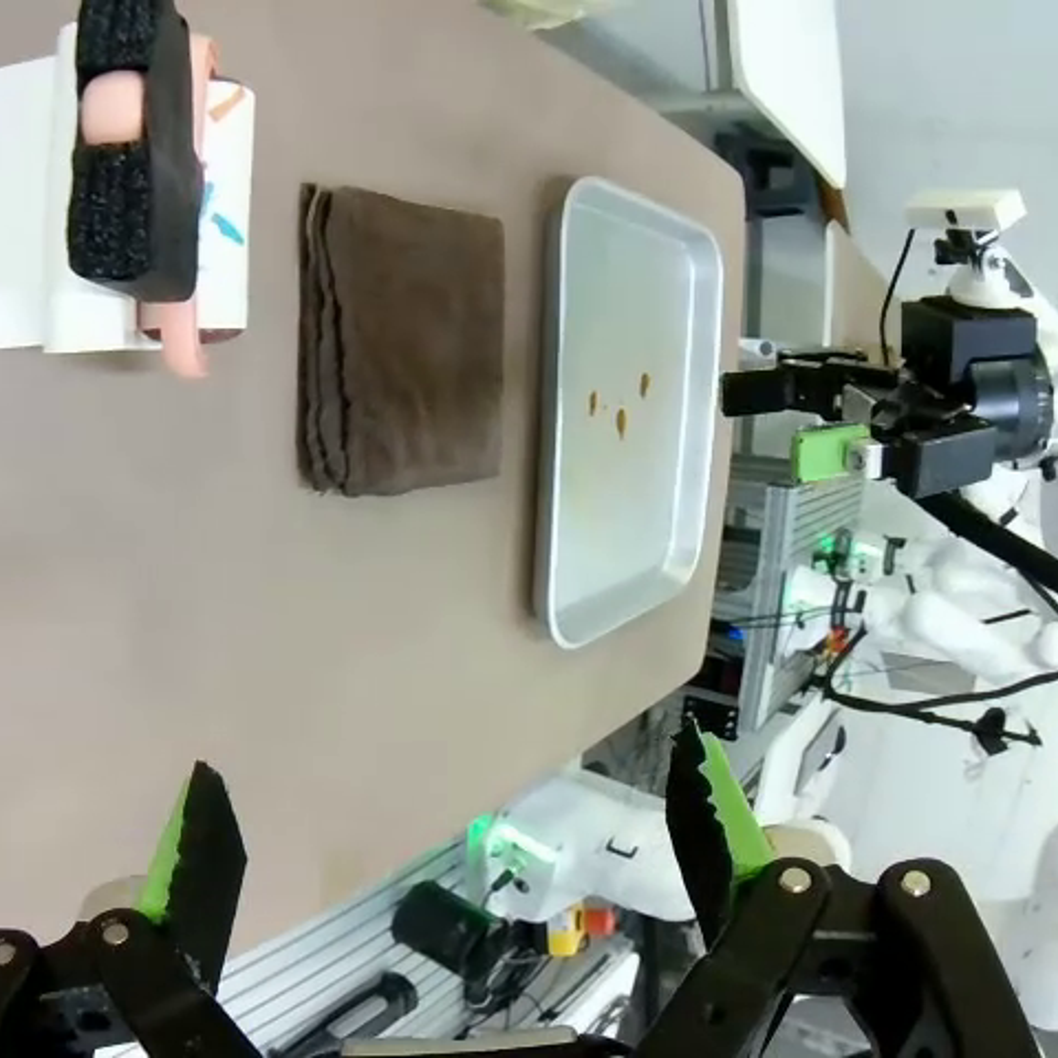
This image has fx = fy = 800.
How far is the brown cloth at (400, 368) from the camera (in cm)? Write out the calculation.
True size ≈ 16.8 cm
Edges: (398, 493), (404, 202)
Apparent size = √((404 − 398)² + (493 − 202)²) = 291 px
Depth = focal length × true size / apparent size = 800 × 16.8 / 291 = 46.2 cm
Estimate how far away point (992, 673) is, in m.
1.525
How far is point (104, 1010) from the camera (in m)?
0.090
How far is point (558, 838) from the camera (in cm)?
84.8
